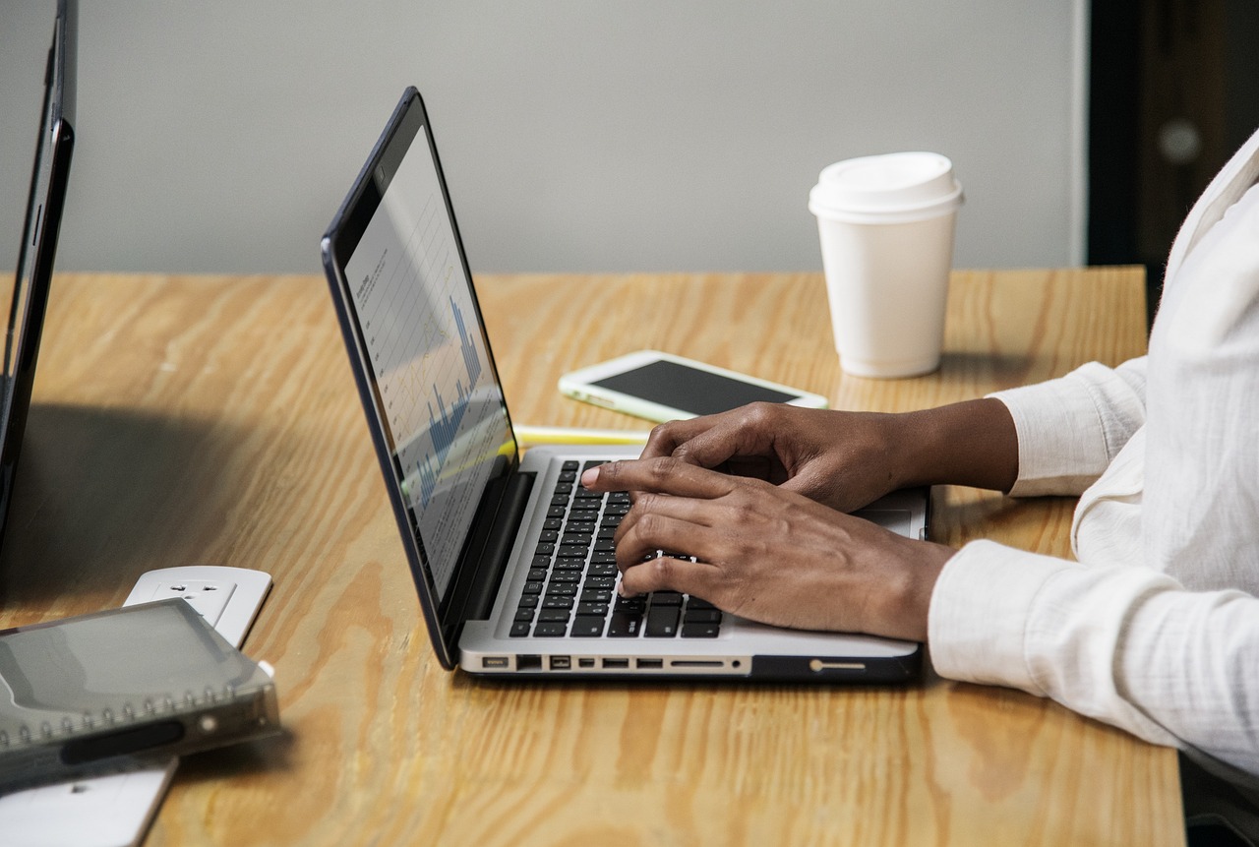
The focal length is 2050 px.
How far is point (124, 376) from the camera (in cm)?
119.1
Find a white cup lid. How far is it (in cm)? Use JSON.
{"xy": [886, 188], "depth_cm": 109.5}
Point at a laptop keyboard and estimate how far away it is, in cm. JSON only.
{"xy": [594, 576], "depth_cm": 89.4}
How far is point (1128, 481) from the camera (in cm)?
91.3
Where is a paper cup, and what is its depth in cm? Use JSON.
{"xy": [886, 258], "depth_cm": 111.1}
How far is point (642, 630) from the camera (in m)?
0.852
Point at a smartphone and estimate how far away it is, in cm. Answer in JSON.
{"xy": [675, 388], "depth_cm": 112.0}
